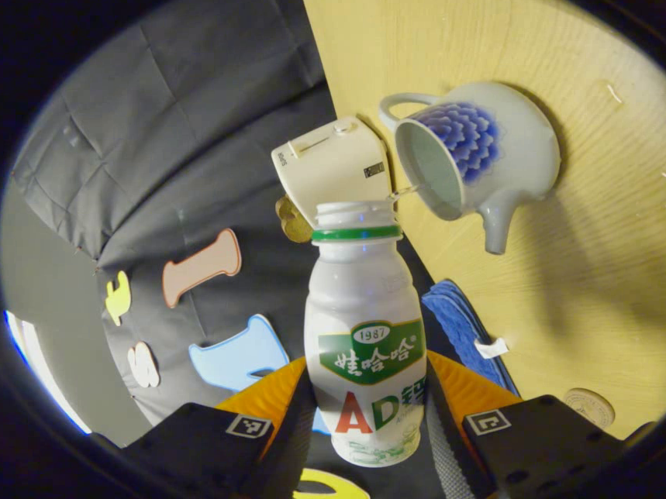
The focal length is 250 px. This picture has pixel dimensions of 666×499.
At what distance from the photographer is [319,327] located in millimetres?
99

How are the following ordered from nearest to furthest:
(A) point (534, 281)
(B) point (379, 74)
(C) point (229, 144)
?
(A) point (534, 281), (B) point (379, 74), (C) point (229, 144)

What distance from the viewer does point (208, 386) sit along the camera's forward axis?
1.785 feet

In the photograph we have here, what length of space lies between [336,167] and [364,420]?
36.5 centimetres

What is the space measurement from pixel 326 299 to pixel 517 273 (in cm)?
20.7

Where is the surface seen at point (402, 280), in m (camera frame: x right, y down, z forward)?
(0.029, 0.015, 0.101)

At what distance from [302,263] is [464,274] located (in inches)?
14.75

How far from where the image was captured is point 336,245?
0.323ft

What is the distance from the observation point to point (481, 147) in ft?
0.271

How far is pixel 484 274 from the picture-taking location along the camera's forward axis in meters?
0.275

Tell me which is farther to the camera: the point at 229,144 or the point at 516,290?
the point at 229,144

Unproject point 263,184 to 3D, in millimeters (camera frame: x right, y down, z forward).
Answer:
(-209, -219, 696)

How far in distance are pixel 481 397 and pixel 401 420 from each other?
4.4cm

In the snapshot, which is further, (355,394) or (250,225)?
(250,225)

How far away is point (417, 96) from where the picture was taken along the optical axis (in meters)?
0.143

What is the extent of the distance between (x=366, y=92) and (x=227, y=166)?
1.905 ft

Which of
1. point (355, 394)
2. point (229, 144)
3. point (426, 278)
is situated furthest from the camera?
point (229, 144)

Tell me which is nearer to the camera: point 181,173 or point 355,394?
point 355,394

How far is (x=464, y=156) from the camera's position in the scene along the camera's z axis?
8.3 cm

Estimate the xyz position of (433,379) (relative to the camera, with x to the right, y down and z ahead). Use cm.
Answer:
(4.7, 7.3, 9.9)

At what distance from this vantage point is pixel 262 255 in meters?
0.625

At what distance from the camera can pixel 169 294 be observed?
0.672 meters

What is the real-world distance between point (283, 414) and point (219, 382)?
2.122 ft
